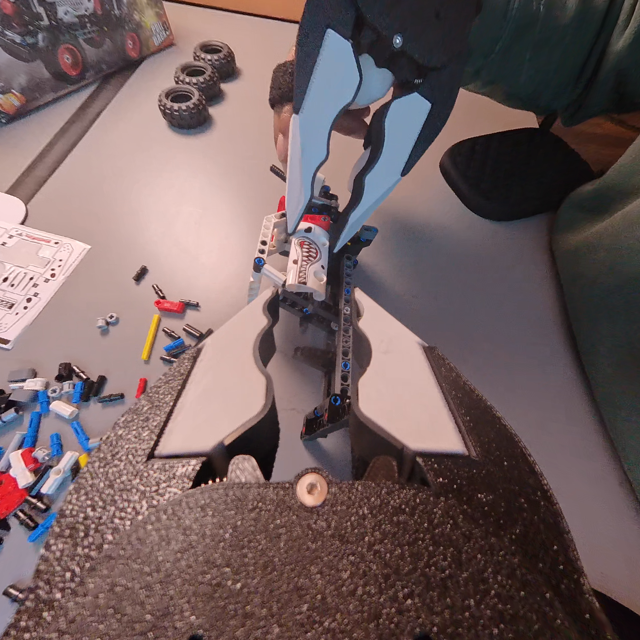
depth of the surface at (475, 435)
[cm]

6.6 centimetres.

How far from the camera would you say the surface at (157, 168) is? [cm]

30.5 centimetres.

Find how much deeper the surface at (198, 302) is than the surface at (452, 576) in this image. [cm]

19.6 centimetres.

